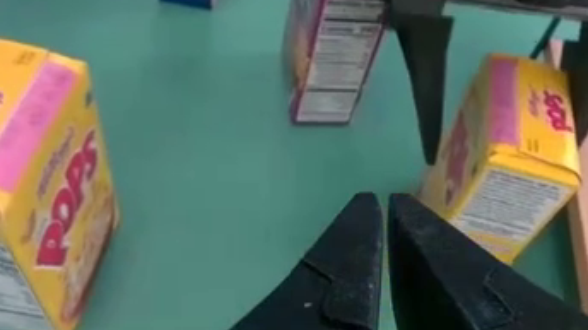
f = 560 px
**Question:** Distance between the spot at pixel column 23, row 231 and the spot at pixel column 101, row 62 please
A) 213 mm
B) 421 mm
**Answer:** A

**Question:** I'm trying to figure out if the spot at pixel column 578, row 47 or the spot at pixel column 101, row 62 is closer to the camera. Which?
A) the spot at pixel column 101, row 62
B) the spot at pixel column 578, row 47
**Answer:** B

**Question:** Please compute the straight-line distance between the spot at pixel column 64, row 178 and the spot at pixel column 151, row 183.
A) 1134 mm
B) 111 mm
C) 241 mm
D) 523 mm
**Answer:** B

